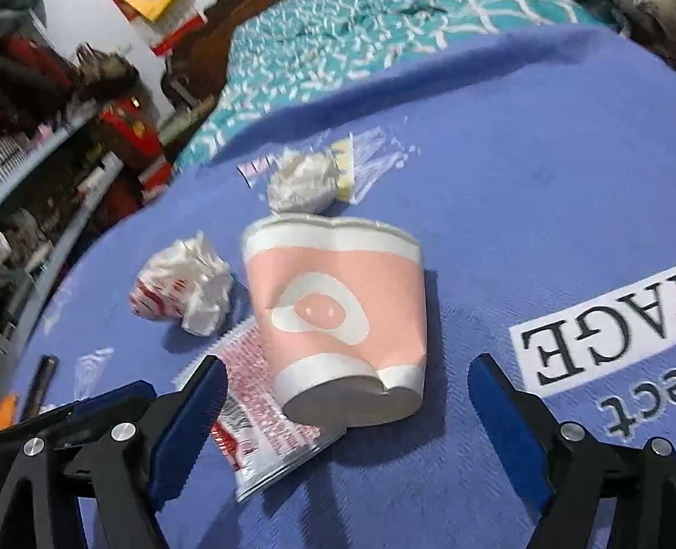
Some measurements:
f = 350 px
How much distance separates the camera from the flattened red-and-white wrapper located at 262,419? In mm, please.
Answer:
Approximately 149mm.
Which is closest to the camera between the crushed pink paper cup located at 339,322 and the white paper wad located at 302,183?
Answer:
I'd say the crushed pink paper cup.
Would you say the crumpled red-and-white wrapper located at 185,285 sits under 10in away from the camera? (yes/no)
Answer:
yes
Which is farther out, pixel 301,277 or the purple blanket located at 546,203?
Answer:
That's the purple blanket located at 546,203.
